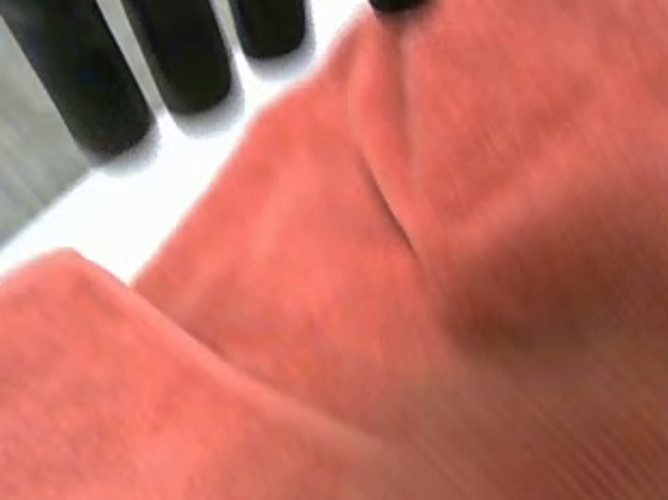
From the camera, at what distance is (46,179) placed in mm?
755

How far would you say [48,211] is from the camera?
74.4 cm

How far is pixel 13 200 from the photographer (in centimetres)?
74.3

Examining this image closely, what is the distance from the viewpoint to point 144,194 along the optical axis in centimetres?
61.1

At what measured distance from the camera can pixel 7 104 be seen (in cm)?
73.0

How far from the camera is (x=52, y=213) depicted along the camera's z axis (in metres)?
0.731

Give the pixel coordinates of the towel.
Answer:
[555, 247]
